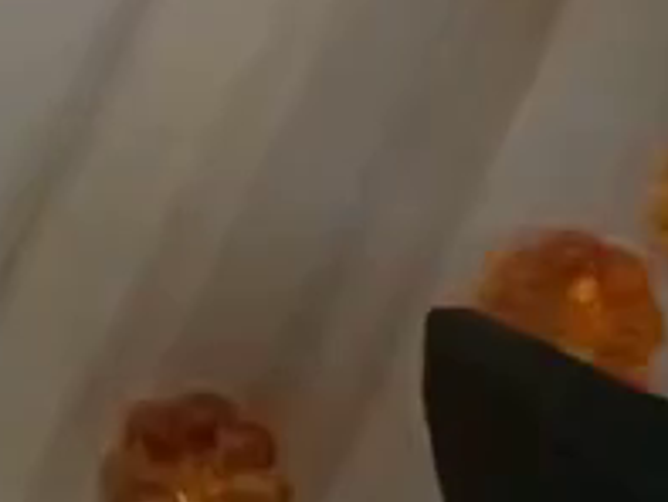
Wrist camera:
**Question:** Find which of pixel (622,429) and pixel (645,181) lies farther from the camera.
**Answer:** pixel (645,181)

**Question:** What is the Euclidean distance between pixel (222,137) and pixel (147,218)? (in centimetres) Digits only.
**Answer:** 1.4

**Question:** How far from the camera would you say pixel (222,137) is? (in centimetres) Digits only.
**Answer:** 13.8

**Question:** Estimate how far pixel (645,181) lies from pixel (584,493) in the physical scene. (in centimetres) Digits only.
**Answer:** 7.3

**Question:** From pixel (578,422), how far is pixel (659,235)? (in centimetres) Digits only.
**Answer:** 6.9

